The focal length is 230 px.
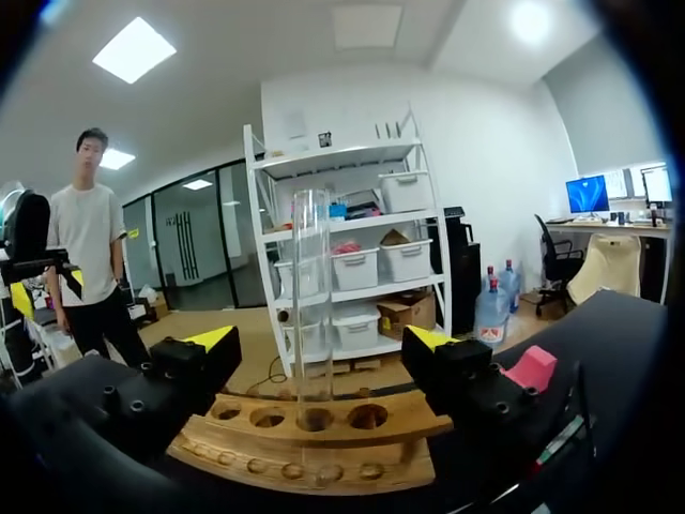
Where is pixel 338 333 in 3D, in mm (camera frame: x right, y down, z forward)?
(70, 533, 1365)

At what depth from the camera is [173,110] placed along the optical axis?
1834mm

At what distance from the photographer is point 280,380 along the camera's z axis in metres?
1.389

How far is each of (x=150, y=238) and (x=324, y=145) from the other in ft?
13.048

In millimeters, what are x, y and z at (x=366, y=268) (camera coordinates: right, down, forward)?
(227, 110, 1307)

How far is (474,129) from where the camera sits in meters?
1.596

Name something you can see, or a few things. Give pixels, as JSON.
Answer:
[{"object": "wooden rack", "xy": [310, 434]}, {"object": "clear test tube", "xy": [311, 311]}]

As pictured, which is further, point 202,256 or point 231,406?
point 202,256

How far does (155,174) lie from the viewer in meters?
3.209

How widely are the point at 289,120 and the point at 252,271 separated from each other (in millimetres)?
2253

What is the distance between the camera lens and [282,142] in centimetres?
179.5

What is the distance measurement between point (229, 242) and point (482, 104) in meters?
3.771

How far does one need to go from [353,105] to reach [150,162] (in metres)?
3.542

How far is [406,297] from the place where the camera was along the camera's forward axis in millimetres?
1475

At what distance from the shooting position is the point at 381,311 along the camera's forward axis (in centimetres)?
146.1

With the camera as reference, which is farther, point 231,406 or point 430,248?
point 430,248

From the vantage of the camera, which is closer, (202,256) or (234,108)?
(234,108)

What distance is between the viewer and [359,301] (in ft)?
5.363
